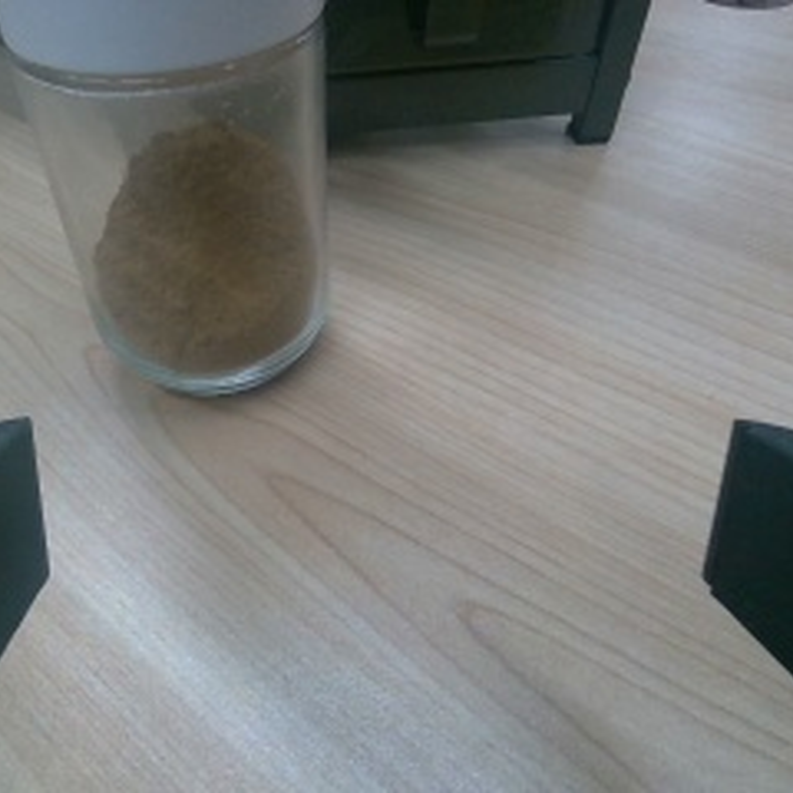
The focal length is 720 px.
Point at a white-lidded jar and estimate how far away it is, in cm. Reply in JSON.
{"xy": [173, 87], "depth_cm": 11.2}
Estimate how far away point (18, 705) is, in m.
0.121
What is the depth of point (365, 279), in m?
0.200
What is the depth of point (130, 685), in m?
0.123
